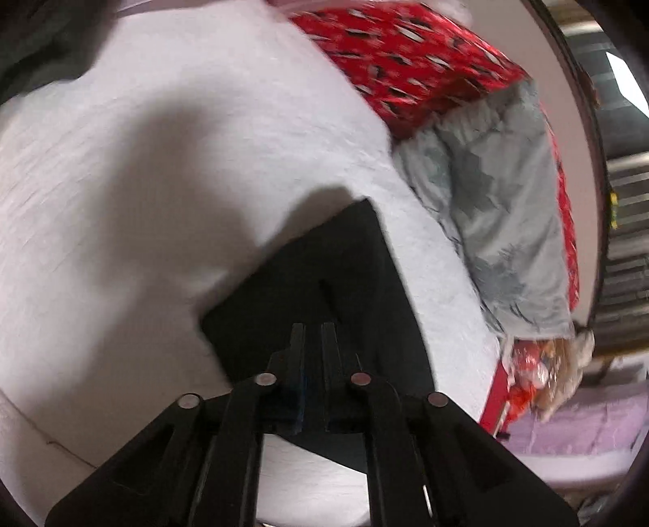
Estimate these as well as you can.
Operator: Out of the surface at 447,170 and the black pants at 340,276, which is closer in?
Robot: black pants at 340,276
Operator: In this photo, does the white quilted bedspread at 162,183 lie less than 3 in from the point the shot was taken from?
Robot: Nope
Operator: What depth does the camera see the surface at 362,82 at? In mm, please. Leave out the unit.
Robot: 345
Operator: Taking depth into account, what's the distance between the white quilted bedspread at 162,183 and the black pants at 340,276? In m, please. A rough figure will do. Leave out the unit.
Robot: 0.15
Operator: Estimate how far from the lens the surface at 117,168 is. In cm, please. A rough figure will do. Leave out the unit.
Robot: 13
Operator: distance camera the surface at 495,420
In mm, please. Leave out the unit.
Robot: 652
